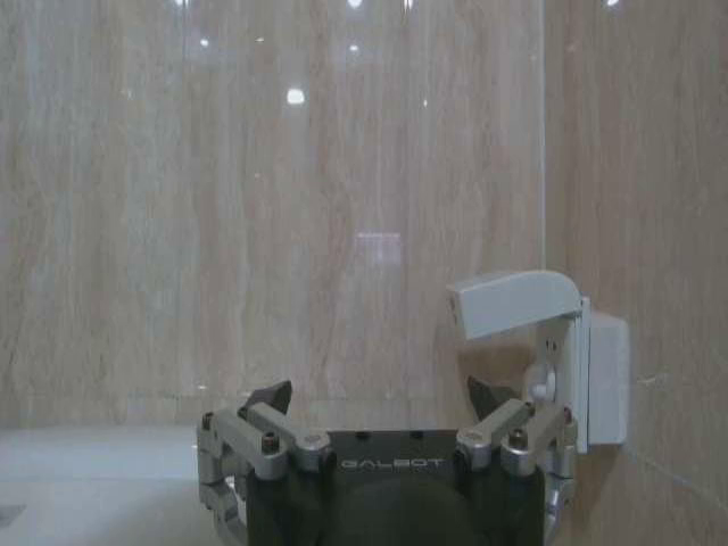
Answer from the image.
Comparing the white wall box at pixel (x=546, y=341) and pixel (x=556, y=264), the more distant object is pixel (x=556, y=264).
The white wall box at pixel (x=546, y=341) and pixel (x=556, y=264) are 9.8 centimeters apart.
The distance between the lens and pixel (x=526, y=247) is 44.8 centimeters.
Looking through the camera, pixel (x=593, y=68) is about 40.1 centimeters away.
